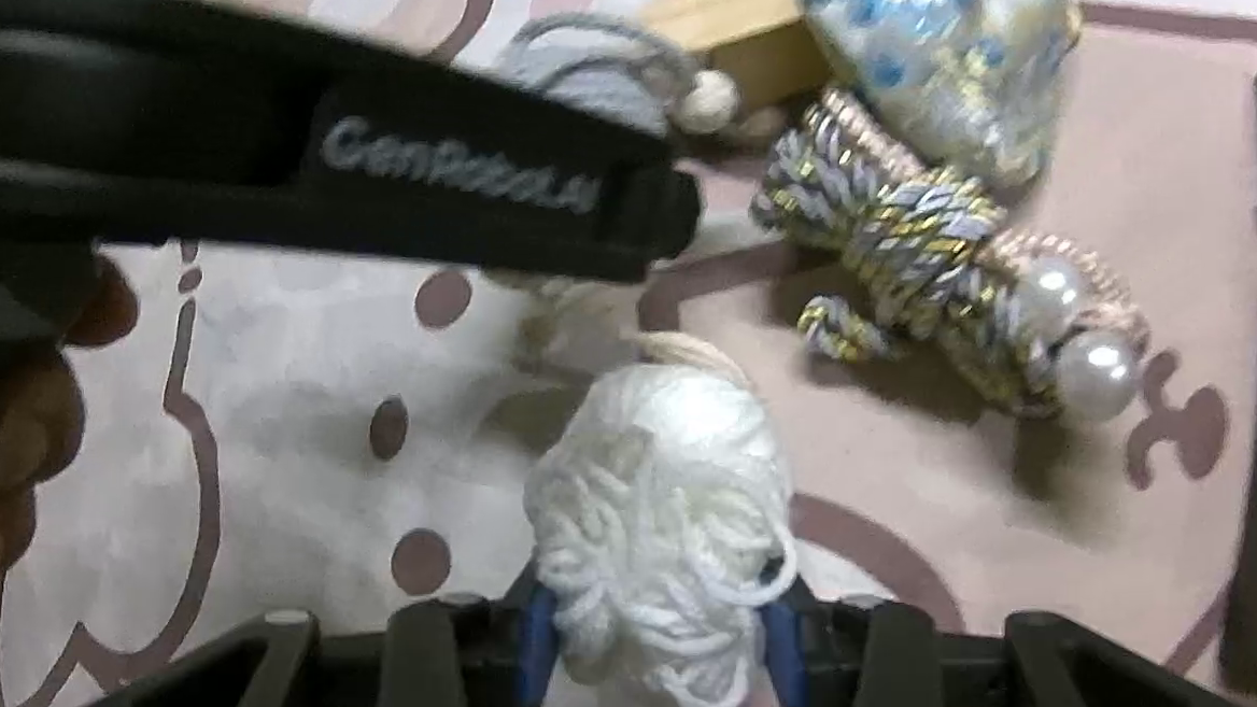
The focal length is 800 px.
A grasp on the white yarn pompom at column 659, row 499 requires a jaw opening of about five centimetres.
In this image, the depth of the white yarn pompom at column 659, row 499 is roughly twelve centimetres.
